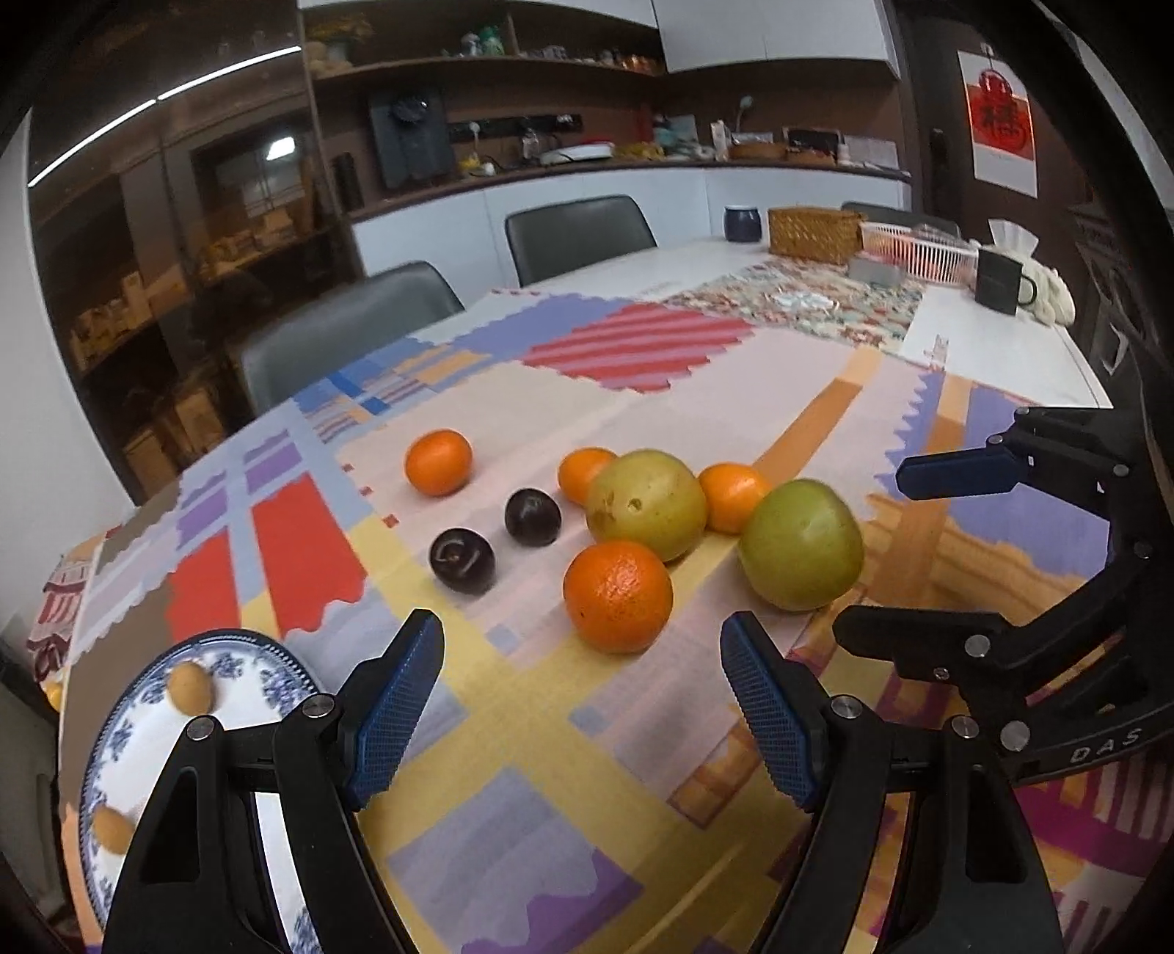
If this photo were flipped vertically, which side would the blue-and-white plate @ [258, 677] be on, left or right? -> Left.
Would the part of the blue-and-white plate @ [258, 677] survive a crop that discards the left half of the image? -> No.
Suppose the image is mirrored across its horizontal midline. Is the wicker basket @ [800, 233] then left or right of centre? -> Right.
